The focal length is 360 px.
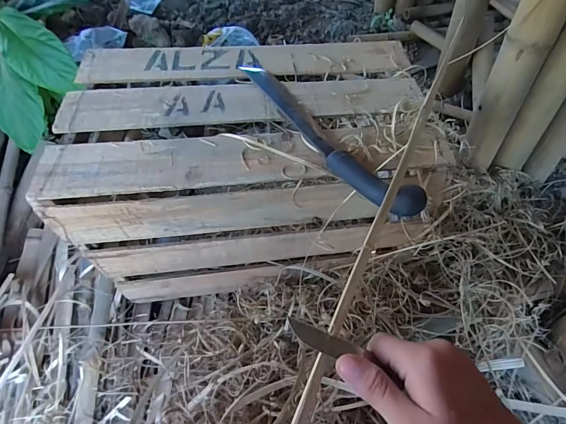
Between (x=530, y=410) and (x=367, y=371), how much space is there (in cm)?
55.9

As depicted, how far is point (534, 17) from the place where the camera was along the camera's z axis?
0.566 m

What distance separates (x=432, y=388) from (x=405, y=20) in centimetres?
146.1

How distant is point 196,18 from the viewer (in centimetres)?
141.8

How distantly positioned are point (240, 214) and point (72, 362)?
1.551 ft

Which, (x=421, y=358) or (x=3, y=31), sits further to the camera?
(x=3, y=31)

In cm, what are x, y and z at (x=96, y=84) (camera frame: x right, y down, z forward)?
(-30.8, -21.4, 62.8)

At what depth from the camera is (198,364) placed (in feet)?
2.290

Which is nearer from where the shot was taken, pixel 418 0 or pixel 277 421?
pixel 277 421

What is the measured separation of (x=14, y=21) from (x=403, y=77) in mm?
816

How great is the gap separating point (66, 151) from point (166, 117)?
144mm

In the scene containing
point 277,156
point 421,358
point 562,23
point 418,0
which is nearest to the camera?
point 421,358

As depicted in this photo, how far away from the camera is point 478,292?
2.154ft

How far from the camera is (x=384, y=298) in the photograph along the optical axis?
2.218ft

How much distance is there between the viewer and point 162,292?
728 mm

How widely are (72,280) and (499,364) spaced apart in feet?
2.848

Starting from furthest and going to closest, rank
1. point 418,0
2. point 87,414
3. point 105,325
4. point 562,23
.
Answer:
1. point 418,0
2. point 105,325
3. point 87,414
4. point 562,23

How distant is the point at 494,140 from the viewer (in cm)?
77.3

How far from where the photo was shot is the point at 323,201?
537mm

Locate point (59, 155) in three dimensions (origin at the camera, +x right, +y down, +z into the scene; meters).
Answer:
(-0.309, -0.079, 0.531)

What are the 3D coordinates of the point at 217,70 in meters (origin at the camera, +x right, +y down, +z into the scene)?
(-0.114, -0.249, 0.643)

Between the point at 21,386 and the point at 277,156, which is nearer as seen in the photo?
the point at 277,156

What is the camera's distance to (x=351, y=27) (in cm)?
134.9
